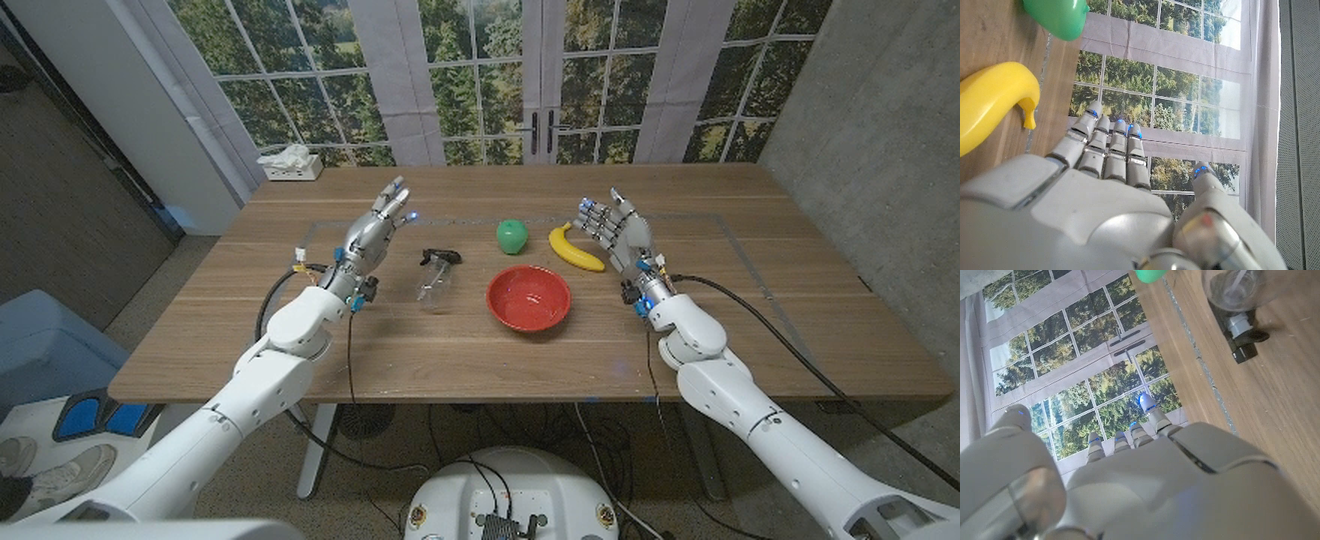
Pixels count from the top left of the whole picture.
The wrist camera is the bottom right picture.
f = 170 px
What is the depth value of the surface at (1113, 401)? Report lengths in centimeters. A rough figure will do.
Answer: 61 centimeters
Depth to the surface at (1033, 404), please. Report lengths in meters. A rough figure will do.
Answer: 0.62 meters
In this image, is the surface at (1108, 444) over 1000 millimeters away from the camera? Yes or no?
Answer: no
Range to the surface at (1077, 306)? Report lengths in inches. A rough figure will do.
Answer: 28 inches
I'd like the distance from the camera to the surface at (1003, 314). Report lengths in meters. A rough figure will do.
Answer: 0.74 meters
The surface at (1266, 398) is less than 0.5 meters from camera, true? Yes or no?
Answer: yes
